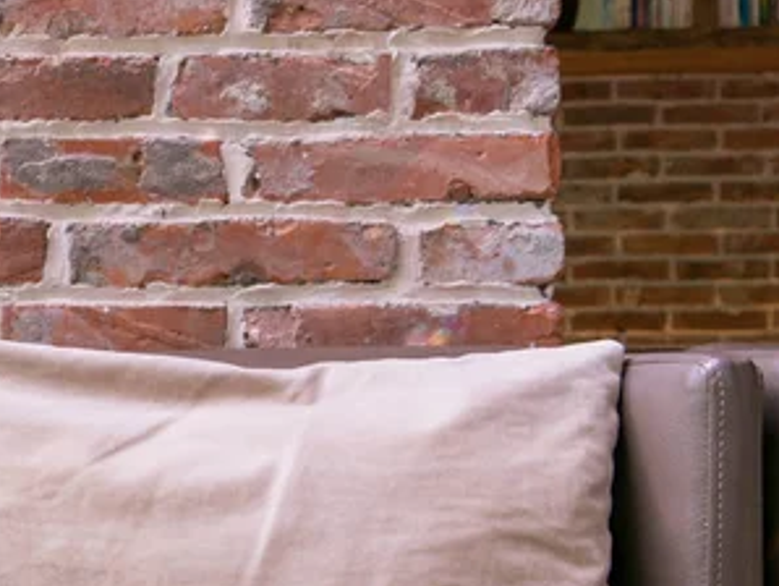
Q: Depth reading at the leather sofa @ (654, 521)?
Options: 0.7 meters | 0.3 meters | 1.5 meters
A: 1.5 meters
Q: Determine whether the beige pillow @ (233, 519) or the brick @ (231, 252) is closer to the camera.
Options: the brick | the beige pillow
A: the beige pillow
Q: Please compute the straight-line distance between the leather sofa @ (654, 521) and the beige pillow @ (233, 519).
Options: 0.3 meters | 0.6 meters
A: 0.3 meters
